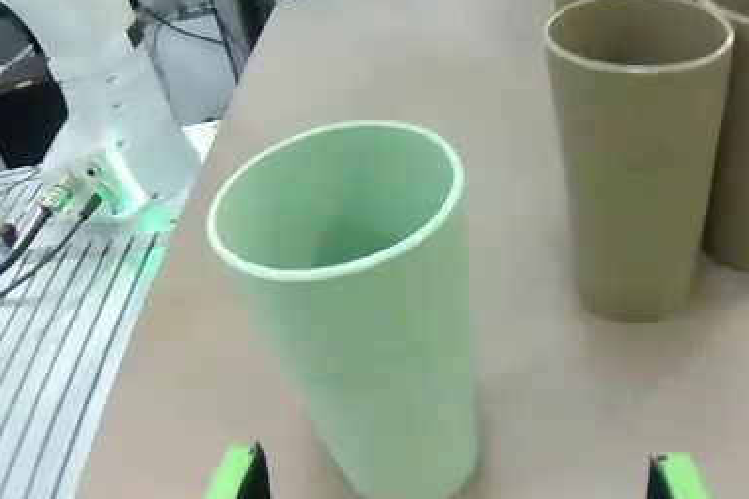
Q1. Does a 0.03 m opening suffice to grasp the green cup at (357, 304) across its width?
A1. no

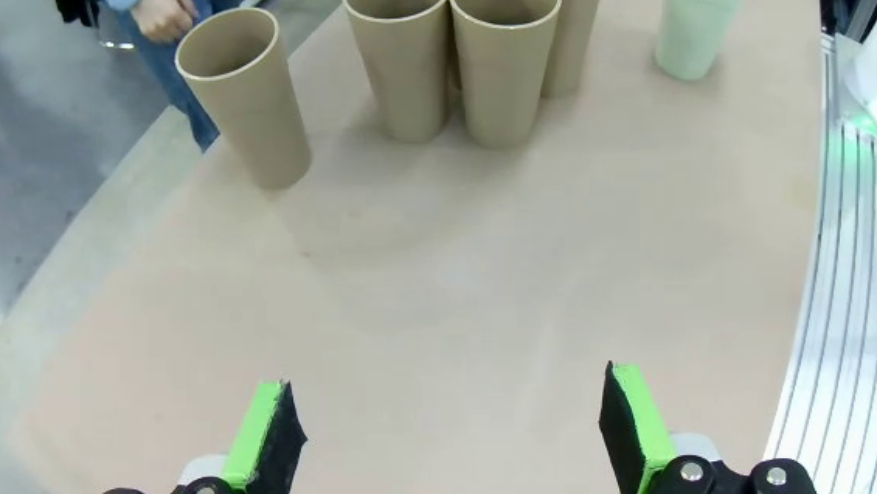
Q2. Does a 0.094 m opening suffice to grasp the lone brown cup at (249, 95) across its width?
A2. yes

